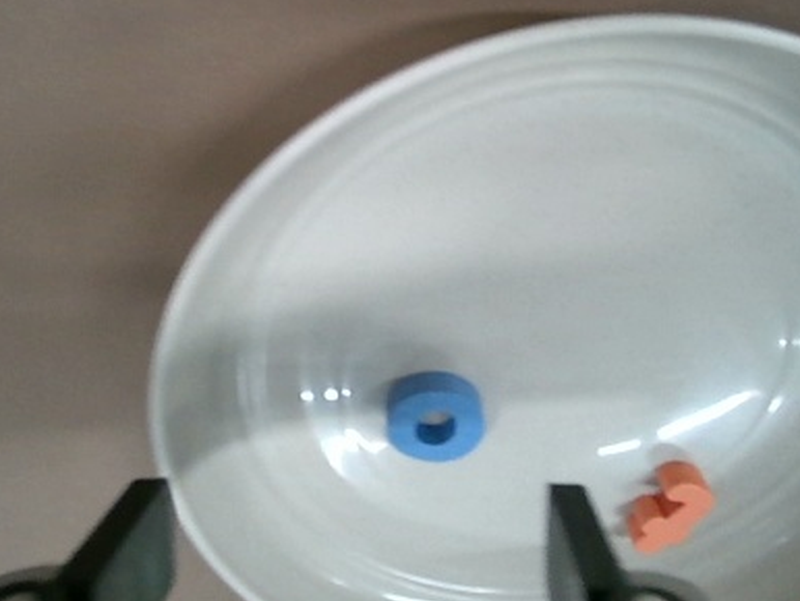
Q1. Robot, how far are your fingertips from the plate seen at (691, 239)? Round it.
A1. It's 10cm.

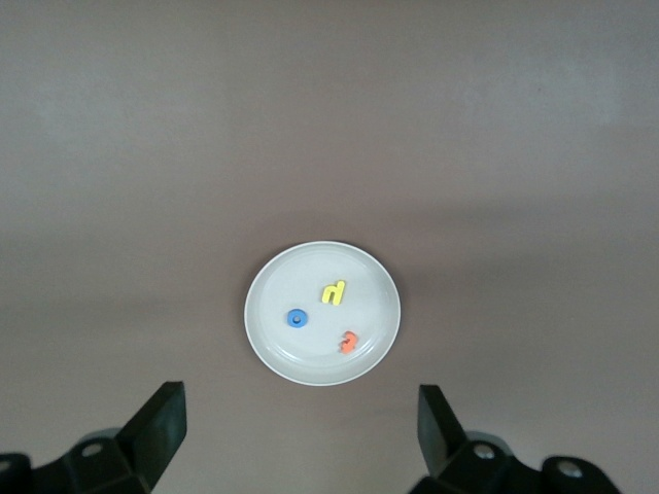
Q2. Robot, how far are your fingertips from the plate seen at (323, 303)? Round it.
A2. It's 36cm.

